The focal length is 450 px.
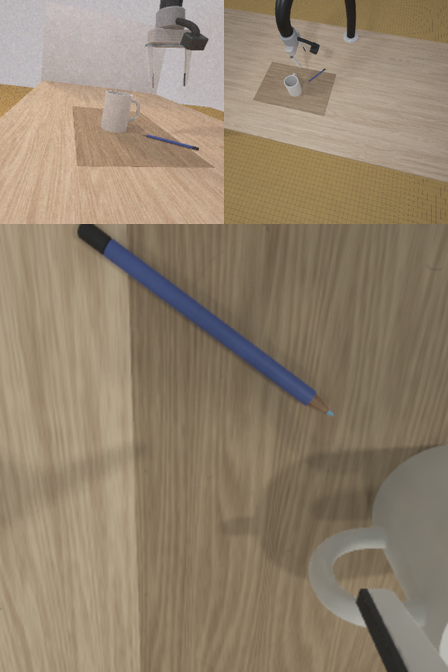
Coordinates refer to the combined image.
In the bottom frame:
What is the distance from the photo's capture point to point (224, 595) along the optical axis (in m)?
0.26

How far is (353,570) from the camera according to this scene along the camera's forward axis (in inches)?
9.77

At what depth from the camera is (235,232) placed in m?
0.20

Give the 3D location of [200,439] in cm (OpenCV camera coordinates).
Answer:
(-1.2, -0.3, 22.8)

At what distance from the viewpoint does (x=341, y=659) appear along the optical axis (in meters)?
0.27

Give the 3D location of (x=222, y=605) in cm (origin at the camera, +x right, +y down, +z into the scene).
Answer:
(-0.1, 9.4, 26.1)

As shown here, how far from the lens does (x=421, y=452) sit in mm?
224

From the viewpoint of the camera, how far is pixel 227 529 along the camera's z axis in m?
0.24

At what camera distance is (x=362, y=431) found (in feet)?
0.73

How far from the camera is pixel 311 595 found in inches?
10.05
